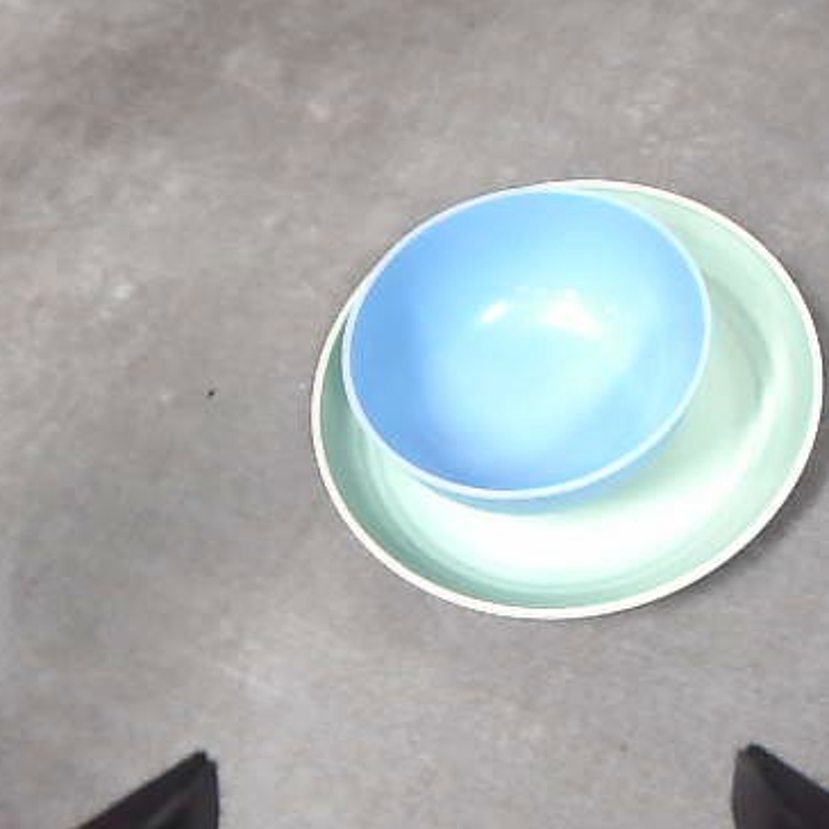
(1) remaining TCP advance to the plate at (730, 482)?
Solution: 27.3 cm more.
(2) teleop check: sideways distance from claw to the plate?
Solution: That's 9.9 cm right.
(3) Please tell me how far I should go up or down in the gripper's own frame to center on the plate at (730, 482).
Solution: It's 5.2 cm down.
